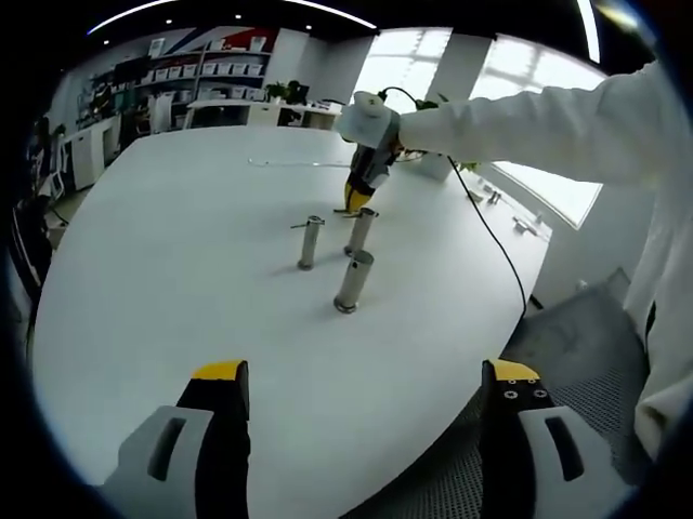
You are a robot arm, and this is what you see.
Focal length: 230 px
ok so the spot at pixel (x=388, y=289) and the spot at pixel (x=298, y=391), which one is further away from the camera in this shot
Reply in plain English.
Between the spot at pixel (x=388, y=289) and the spot at pixel (x=298, y=391), the object deeper in the scene is the spot at pixel (x=388, y=289).
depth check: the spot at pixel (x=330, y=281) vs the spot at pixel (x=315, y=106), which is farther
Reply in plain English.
Of the spot at pixel (x=330, y=281) and the spot at pixel (x=315, y=106), the one farther from the camera is the spot at pixel (x=315, y=106).
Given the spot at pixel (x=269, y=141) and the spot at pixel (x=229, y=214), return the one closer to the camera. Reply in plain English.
Between the spot at pixel (x=269, y=141) and the spot at pixel (x=229, y=214), the lens is nearest to the spot at pixel (x=229, y=214).
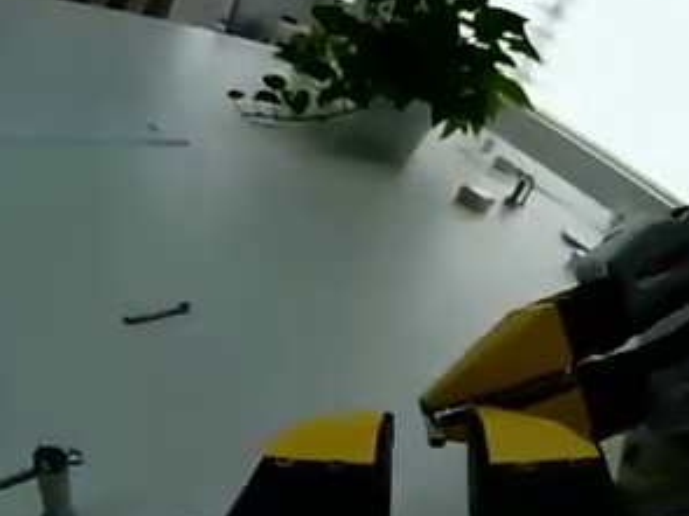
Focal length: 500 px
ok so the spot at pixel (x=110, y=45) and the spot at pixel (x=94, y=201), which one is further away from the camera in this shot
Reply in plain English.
Between the spot at pixel (x=110, y=45) and the spot at pixel (x=94, y=201), the object deeper in the scene is the spot at pixel (x=110, y=45).
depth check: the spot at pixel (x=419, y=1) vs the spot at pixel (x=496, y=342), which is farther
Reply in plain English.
Of the spot at pixel (x=419, y=1) and the spot at pixel (x=496, y=342), the one farther from the camera is the spot at pixel (x=419, y=1).
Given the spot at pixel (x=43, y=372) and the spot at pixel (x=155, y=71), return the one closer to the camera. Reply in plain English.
Between the spot at pixel (x=43, y=372) and the spot at pixel (x=155, y=71), the lens is nearest to the spot at pixel (x=43, y=372).
